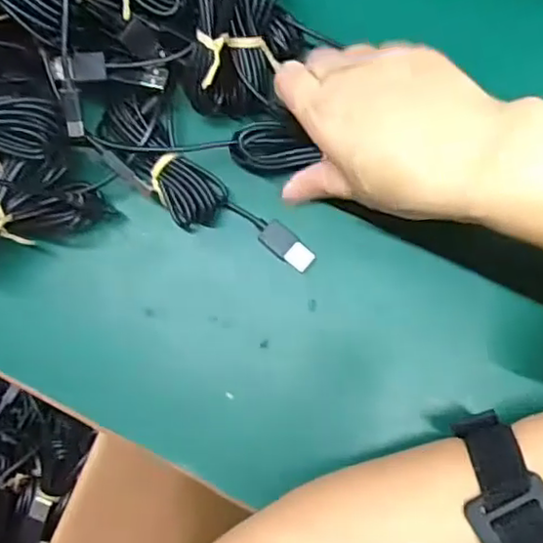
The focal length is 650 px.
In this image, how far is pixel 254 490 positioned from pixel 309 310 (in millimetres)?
99

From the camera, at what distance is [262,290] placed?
0.351 metres

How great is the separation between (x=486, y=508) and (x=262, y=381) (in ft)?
0.420

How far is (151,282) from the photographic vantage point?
0.367m

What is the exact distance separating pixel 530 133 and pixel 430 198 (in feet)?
0.146

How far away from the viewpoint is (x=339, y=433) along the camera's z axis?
0.342 meters

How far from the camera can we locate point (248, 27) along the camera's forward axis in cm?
34.4

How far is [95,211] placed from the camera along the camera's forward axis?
0.360m

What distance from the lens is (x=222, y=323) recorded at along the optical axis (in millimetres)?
353

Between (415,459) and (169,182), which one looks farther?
(169,182)

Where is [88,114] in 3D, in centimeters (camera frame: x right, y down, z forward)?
(-10.3, -8.7, 36.4)

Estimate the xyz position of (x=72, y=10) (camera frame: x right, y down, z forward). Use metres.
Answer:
(-0.095, -0.125, 0.313)

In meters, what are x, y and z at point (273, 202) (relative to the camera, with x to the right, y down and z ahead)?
(0.001, -0.037, 0.355)

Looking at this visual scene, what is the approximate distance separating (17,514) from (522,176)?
396 millimetres

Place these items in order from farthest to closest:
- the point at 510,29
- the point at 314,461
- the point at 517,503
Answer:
the point at 510,29, the point at 314,461, the point at 517,503

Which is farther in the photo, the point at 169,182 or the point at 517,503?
the point at 169,182

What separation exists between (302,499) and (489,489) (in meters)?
0.078

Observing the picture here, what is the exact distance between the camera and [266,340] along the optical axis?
348 mm

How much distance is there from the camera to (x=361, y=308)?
34.8 cm

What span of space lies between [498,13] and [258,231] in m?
0.226

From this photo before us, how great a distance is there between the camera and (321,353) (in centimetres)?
34.6

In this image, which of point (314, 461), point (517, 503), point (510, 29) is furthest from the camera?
point (510, 29)

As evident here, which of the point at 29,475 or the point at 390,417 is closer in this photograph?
the point at 390,417
